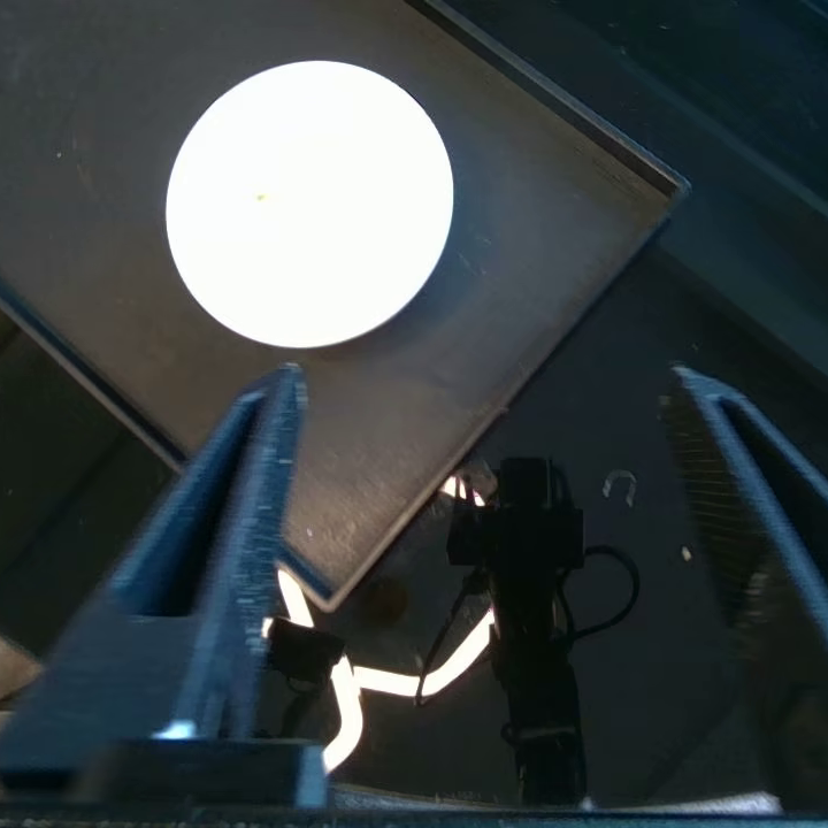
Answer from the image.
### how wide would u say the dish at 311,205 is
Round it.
5 inches wide.

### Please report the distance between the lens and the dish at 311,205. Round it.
13 inches from the camera.

